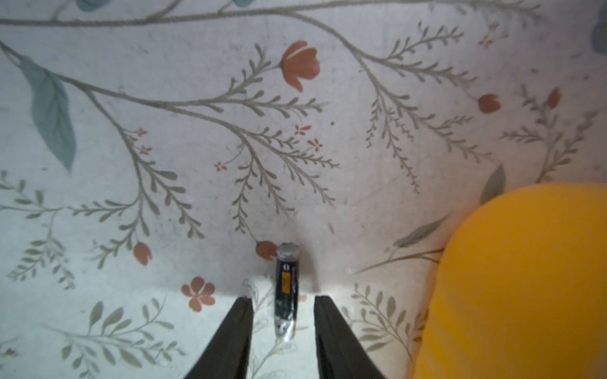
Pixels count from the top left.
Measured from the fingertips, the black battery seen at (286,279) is 12 millimeters away.
